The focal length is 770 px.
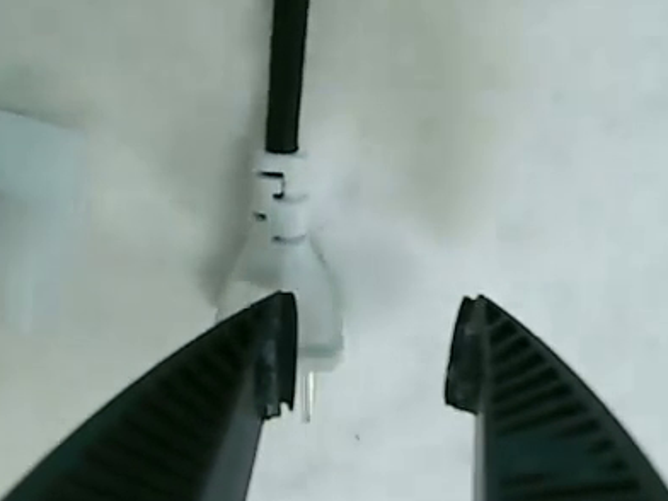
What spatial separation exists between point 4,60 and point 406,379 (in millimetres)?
89

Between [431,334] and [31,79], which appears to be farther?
[431,334]

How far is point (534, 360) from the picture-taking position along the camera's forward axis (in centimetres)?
11.0

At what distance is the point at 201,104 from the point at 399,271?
0.045 meters

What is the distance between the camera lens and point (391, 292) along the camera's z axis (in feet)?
0.454

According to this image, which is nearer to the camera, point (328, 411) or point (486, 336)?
point (486, 336)

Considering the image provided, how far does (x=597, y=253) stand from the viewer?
0.132 m

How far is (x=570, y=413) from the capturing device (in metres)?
0.099

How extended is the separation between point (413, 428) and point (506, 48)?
78 mm

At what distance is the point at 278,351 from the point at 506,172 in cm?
4.7

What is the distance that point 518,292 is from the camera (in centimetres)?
13.7

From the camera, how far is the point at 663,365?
5.66 inches

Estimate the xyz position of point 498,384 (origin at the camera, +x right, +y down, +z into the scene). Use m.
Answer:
(0.023, 0.018, 0.105)

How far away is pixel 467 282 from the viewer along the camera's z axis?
13.7 cm

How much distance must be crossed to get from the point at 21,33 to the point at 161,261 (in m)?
0.044

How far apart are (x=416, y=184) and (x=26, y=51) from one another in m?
0.065

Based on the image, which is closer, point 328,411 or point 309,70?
point 309,70

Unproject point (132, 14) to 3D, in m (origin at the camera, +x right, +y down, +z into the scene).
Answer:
(-0.030, -0.035, 0.115)

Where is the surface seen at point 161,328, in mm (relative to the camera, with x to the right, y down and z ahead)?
(-32, 15, 145)

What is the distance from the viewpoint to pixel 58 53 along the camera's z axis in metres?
0.119

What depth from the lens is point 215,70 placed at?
11.9cm
